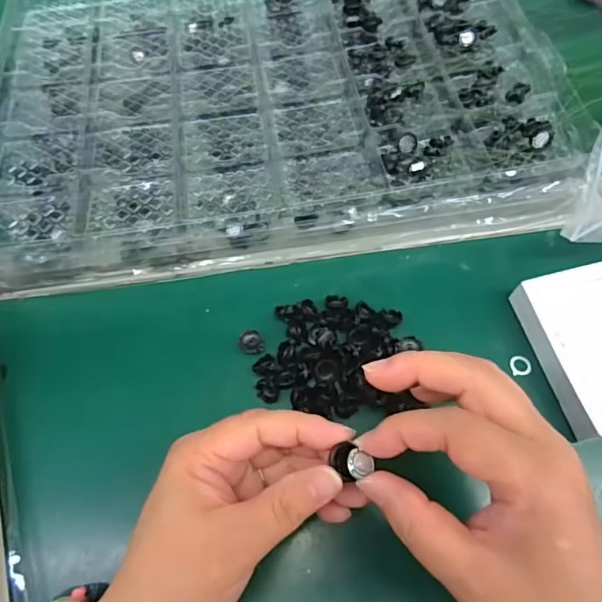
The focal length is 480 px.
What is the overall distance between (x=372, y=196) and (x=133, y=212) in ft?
0.559

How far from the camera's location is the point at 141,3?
0.440m

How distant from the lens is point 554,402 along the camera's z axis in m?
0.308

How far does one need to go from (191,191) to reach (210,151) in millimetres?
42

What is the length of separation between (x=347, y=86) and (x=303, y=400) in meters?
0.252

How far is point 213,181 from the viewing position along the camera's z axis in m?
0.348

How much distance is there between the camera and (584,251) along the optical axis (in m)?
0.336

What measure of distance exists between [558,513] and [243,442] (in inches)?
4.85

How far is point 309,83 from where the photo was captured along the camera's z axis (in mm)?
391

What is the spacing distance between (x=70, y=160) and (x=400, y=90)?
26.3 centimetres

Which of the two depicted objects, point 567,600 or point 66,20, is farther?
point 66,20

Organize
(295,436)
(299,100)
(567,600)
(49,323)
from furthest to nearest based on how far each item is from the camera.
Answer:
(299,100)
(49,323)
(295,436)
(567,600)

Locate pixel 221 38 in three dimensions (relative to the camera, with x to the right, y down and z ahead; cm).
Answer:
(-7.5, -24.4, 42.6)

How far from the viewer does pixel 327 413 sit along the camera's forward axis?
30.7cm

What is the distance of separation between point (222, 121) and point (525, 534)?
1.100 ft

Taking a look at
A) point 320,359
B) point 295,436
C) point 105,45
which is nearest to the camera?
point 295,436

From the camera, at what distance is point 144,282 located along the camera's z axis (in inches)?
14.15

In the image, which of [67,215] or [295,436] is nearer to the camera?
[295,436]

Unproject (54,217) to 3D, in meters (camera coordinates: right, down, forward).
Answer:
(-0.177, -0.061, 0.335)

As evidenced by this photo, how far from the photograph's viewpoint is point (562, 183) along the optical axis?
0.327 metres

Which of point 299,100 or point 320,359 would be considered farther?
point 299,100

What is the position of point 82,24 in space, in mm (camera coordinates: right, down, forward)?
(-206, -261, 428)

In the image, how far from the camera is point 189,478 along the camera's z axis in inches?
8.28
